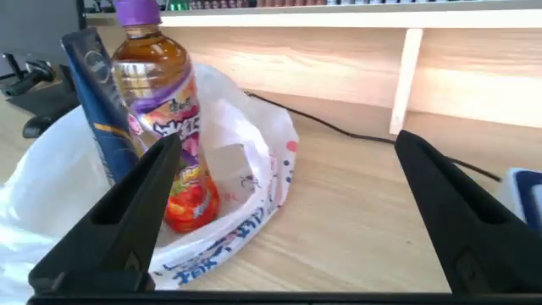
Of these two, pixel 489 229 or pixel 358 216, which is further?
pixel 358 216

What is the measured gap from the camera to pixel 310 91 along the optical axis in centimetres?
58.1

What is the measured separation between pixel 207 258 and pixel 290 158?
0.156 meters

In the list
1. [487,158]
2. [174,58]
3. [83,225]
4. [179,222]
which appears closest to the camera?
[83,225]

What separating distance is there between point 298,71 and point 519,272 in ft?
1.782

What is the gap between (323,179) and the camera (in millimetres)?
392

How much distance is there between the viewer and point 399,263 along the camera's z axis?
276mm

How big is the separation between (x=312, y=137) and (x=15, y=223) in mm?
381

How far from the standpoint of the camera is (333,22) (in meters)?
0.363

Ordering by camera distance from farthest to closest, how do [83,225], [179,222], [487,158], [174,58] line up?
[487,158] → [179,222] → [174,58] → [83,225]

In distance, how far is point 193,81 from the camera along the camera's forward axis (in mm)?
246

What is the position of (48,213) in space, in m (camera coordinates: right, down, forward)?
(-0.219, 0.061, 0.272)

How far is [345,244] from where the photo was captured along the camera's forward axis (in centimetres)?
30.2

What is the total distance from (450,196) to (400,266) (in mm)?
221

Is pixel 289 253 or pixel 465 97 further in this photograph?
pixel 465 97

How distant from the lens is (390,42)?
460 millimetres

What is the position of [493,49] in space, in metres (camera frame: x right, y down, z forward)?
(0.335, -0.154, 0.409)

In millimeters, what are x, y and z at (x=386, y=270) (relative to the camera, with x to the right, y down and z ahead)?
(115, 117, 270)

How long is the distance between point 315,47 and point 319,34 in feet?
0.079

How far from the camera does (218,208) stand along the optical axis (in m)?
0.325

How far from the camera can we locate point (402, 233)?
30.8cm

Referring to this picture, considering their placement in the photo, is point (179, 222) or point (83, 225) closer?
point (83, 225)

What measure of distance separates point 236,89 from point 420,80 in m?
0.322
